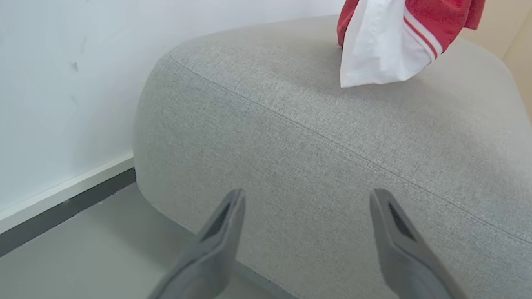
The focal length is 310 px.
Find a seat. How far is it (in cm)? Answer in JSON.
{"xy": [343, 155], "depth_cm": 32.2}
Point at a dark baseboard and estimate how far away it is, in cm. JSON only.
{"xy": [8, 232], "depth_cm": 42.1}
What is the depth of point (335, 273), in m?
0.36
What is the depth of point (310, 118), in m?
0.33
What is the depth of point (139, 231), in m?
0.54
